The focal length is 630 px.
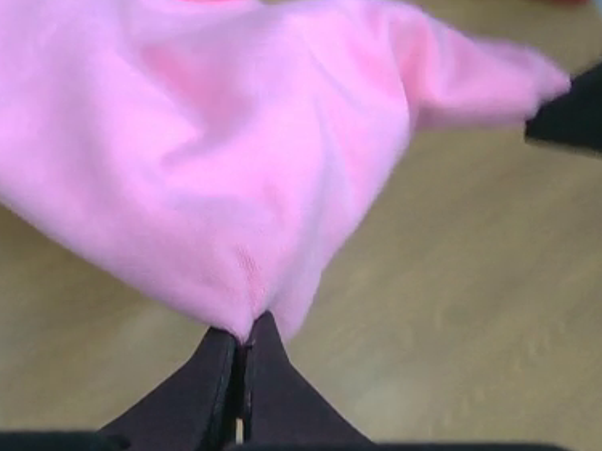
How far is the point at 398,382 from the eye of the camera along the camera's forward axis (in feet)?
1.594

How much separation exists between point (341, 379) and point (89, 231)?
0.337 m

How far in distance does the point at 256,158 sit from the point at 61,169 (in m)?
0.050

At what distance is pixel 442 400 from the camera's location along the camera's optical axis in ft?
1.640

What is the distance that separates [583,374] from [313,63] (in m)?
0.496

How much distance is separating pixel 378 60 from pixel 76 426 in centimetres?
30.1

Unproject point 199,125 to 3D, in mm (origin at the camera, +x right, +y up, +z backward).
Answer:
(-27, 26, -166)

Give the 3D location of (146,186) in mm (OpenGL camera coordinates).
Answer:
(-38, 10, -154)

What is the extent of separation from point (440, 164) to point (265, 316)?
17.28 inches

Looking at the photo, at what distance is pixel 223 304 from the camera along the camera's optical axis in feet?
0.451

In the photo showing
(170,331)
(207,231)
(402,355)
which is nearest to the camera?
(207,231)

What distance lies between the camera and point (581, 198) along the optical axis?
0.618m

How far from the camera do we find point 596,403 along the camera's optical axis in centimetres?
57.0

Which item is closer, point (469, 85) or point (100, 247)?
point (100, 247)

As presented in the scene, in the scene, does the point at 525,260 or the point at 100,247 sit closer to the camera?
the point at 100,247

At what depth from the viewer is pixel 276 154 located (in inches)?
6.55

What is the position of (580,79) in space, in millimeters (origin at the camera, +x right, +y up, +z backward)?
(96, 51, -223)

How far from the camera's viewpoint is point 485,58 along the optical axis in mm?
219

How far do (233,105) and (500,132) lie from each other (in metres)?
0.469

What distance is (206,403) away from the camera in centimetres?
8.8

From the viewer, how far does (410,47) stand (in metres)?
0.203

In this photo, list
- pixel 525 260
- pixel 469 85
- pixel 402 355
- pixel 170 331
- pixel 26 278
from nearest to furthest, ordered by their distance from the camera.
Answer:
pixel 469 85, pixel 26 278, pixel 170 331, pixel 402 355, pixel 525 260
